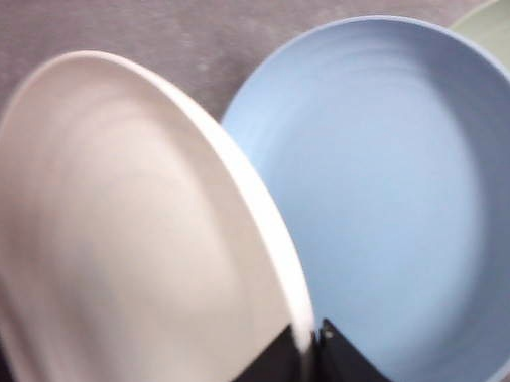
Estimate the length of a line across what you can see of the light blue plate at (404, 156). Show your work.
Real span ≈ 18.2 cm
Edges: (335, 24), (505, 372)
Span in the image = √((505 - 335)² + (372 - 24)²) = 387 px
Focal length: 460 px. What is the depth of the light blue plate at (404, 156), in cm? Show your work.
Distance = focal length · real span / span in the image = 460 · 18.2 / 387 = 21.6 cm
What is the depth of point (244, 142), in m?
0.274
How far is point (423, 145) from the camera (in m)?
0.231
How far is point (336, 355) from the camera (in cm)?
10.6
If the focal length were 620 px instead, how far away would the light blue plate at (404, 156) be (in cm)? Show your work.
Distance = focal length · real span / span in the image = 620 · 18.2 / 387 = 29.2 cm
